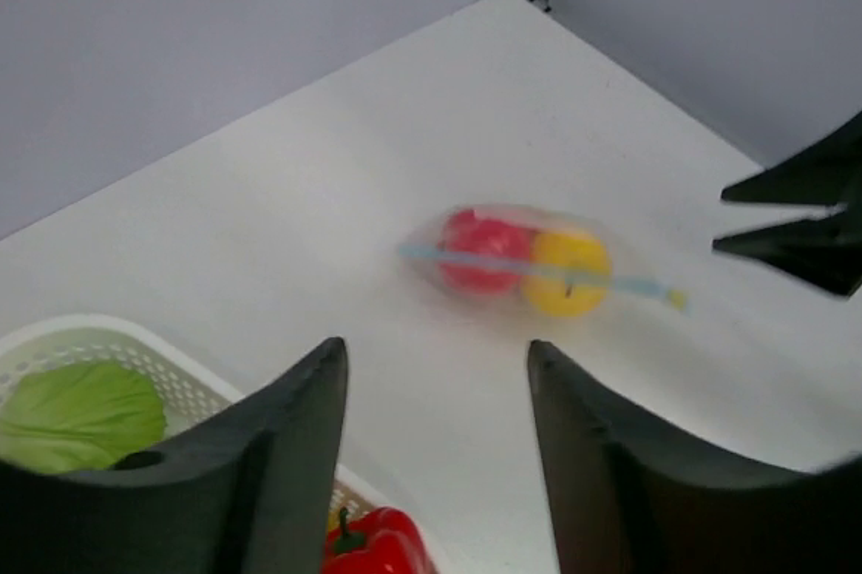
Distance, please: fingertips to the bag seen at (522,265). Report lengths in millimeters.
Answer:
334 millimeters away.
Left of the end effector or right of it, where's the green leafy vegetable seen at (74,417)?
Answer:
Pretty sure it's left.
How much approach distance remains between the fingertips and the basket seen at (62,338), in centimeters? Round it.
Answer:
Still 13 centimeters.
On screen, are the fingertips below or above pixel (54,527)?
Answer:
In the 2D image, the fingertips are above pixel (54,527).
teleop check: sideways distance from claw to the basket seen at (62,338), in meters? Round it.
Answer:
From here, 0.26 meters left.
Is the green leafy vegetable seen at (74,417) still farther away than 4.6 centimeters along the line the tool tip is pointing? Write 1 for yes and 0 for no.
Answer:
1
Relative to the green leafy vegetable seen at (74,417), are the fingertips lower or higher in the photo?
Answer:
In the photo, the fingertips appear higher than the green leafy vegetable seen at (74,417).
